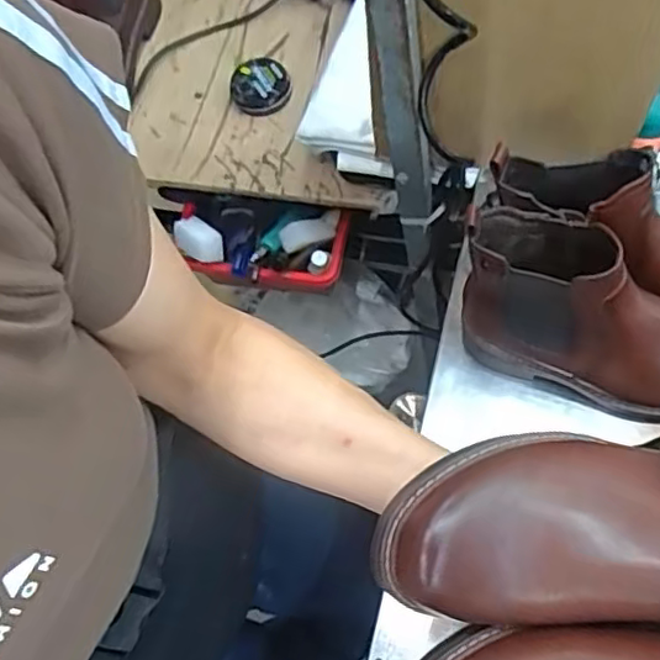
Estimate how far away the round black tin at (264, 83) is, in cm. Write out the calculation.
Endpoints: (229, 87), (291, 87)
Physical size ≈ 7.5 cm
Size in pixels = 291 − 229 = 62 px
Focal length ≈ 720 px
Depth = focal length × physical size / size in pixels = 720 × 7.5 / 62 = 87.1 cm
